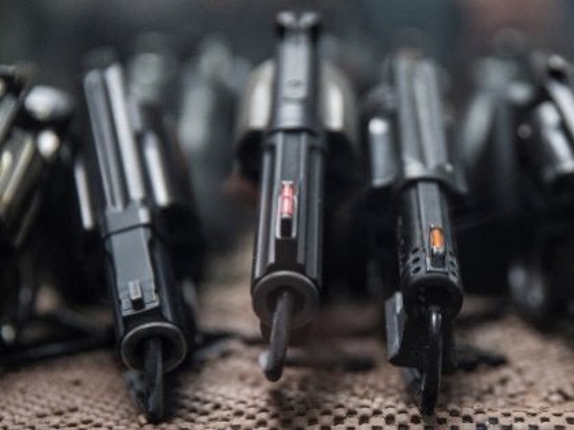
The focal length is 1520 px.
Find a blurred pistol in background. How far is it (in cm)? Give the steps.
Position in the image: (141, 232)
Edges: (114, 65), (163, 412)
Size in the image = √((163 - 114)² + (412 - 65)²) = 350 px
Real size ≈ 11.0 cm
Depth = focal length × real size / size in the image = 1520 × 11.0 / 350 = 47.8 cm
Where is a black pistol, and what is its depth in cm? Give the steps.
Position in the image: (287, 182)
Edges: (276, 380), (292, 13)
Size in the image = √((292 - 276)² + (380 - 13)²) = 367 px
Real size ≈ 11.0 cm
Depth = focal length × real size / size in the image = 1520 × 11.0 / 367 = 45.6 cm
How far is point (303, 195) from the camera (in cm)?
44.7
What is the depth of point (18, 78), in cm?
49.5
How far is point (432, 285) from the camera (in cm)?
42.9
